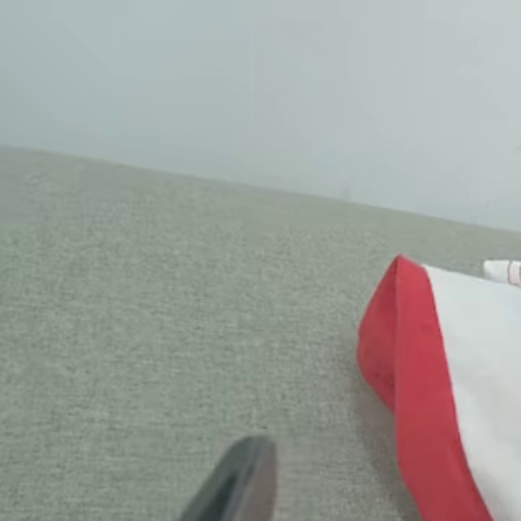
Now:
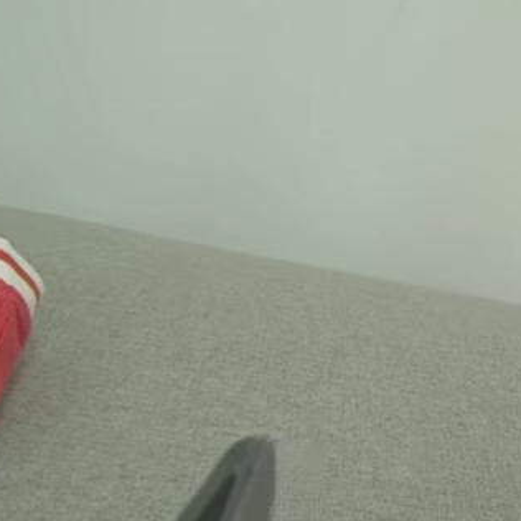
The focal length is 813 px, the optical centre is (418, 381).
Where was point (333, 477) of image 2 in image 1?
[57, 429]
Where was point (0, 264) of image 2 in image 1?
out of view
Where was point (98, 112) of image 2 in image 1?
out of view
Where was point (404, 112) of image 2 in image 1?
out of view
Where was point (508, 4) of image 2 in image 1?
out of view
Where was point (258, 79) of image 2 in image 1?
out of view
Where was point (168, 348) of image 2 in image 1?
out of view
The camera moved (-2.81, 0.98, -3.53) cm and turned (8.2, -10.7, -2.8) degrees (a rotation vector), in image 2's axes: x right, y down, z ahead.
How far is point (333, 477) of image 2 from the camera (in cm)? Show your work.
Match in image 1: (57, 429)
Lens distortion: small
Without the rotation = (57, 429) rotated by (-8.2, 10.7, 2.8) degrees = (218, 528)
Disparity in x = 218 - 333 = -115 px
Pixels from centre = 218 - 418 = -200 px
Depth = (focal length · move right - pixels from centre · move ahead) / disparity = (813 · (-2.81) - (-200) · (-3.53)) / (-115) = (-2284.53 - 706) / (-115) = -2990.53 / (-115) = 26.0 cm
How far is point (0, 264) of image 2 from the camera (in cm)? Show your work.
Match in image 1: out of view, so can't triangulate
Depth ≈ 25.2 cm
